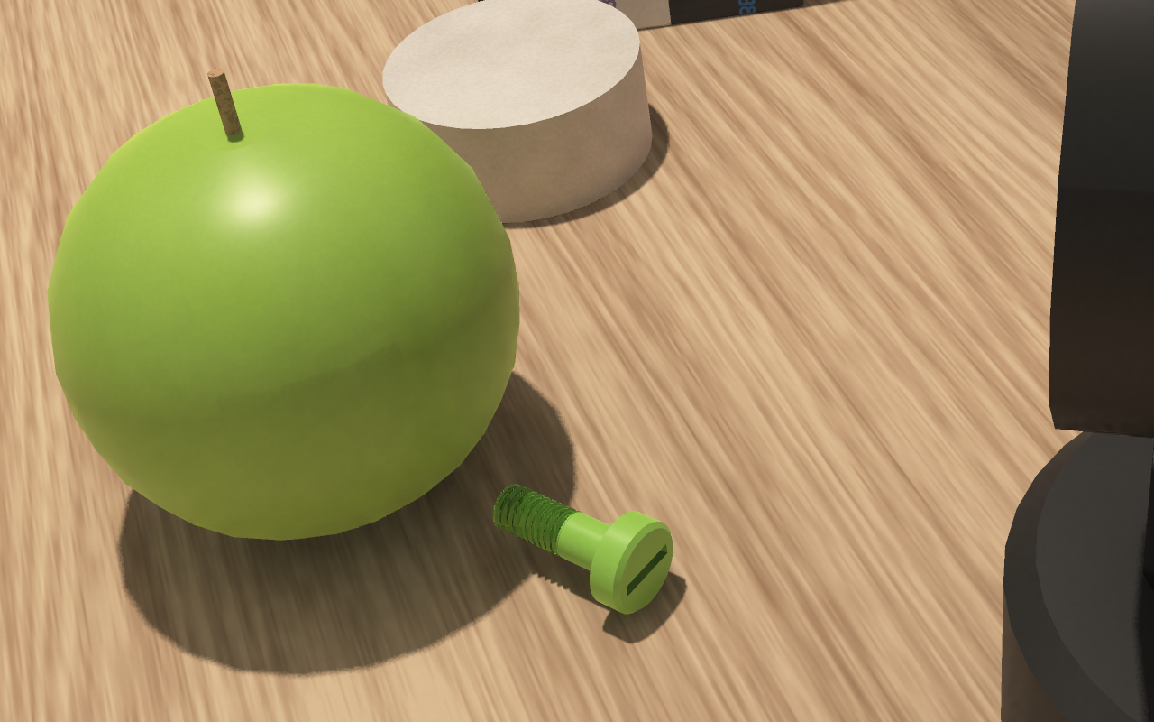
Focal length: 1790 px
1. Is the cap near <530, 99> set back farther from the camera than pixel <498, 366>?
yes
2. Is pixel <486, 149> set back farther from the camera than the bolt near <593, 545>?
yes
3. Compute the norm of the vector from the bolt near <593, 545> to the cap near <530, 99>.
11.4 centimeters
